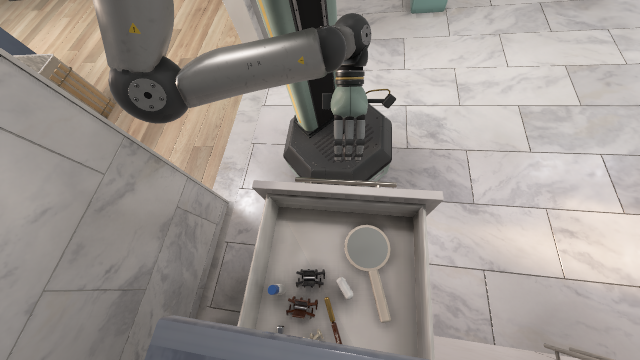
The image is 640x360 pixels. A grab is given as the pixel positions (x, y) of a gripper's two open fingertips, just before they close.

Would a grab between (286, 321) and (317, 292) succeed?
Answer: Yes

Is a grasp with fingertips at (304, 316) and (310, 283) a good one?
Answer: No

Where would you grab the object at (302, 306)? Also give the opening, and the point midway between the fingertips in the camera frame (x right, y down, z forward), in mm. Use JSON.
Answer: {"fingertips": [[300, 322], [304, 292]], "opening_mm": 55, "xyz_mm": [-36, 262, 486]}

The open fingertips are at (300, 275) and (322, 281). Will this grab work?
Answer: No

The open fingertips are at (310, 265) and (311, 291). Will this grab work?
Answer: Yes

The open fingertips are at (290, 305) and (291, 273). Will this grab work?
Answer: No

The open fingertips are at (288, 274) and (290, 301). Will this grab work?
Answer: No

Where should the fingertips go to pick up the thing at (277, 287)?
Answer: [[277, 299], [278, 279]]

